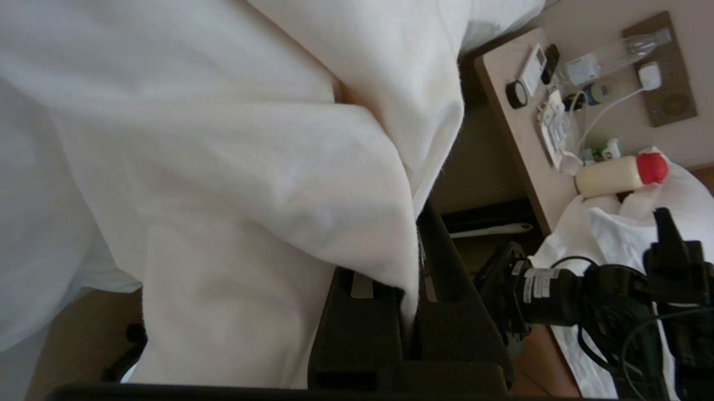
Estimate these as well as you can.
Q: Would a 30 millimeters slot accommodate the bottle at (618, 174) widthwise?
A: No
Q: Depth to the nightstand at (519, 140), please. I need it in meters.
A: 0.704 meters or so.
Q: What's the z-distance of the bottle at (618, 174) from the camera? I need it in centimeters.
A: Maybe 81.3 centimeters.
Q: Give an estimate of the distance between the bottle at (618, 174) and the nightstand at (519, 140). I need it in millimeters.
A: I'd say 299 millimeters.
